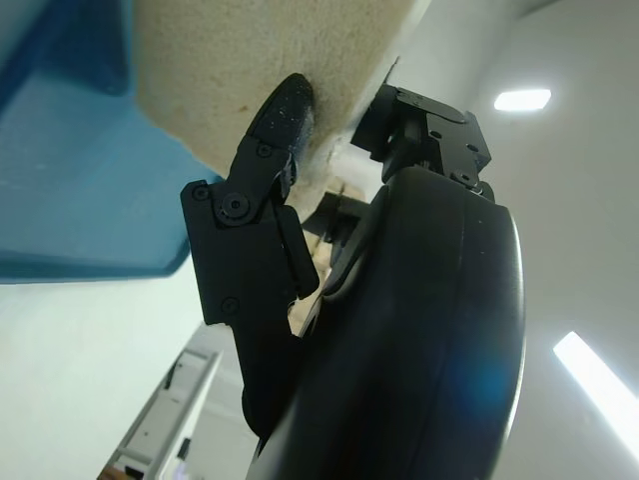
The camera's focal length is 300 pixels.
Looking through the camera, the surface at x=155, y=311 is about 0.32 m away.
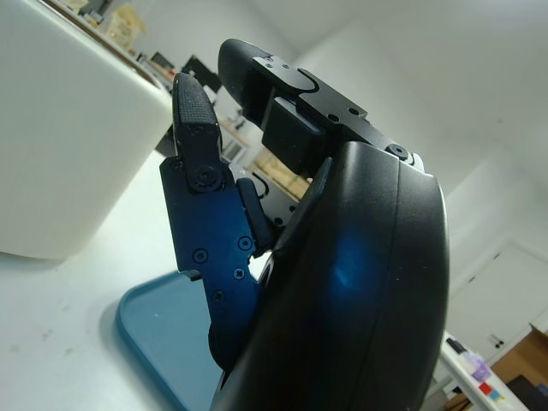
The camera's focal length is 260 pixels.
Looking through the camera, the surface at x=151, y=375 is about 0.19 m away.
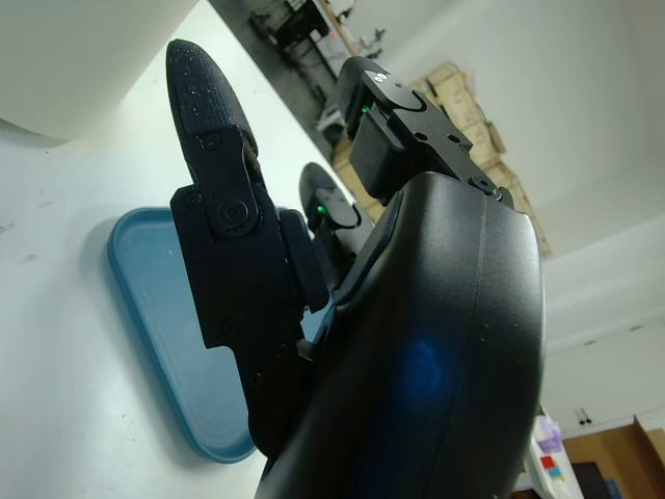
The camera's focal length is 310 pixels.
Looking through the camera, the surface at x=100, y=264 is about 0.18 m away.
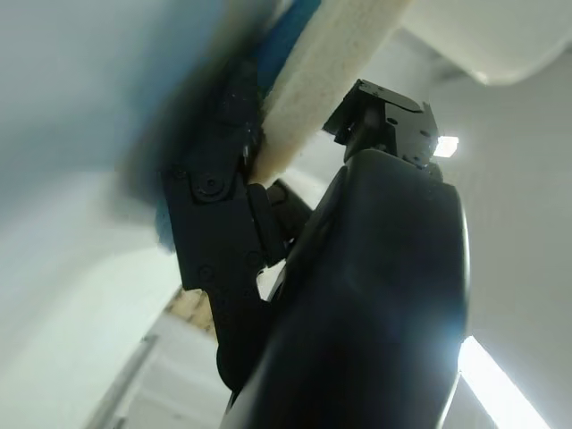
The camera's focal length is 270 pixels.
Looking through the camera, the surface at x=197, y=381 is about 3.38 m away.
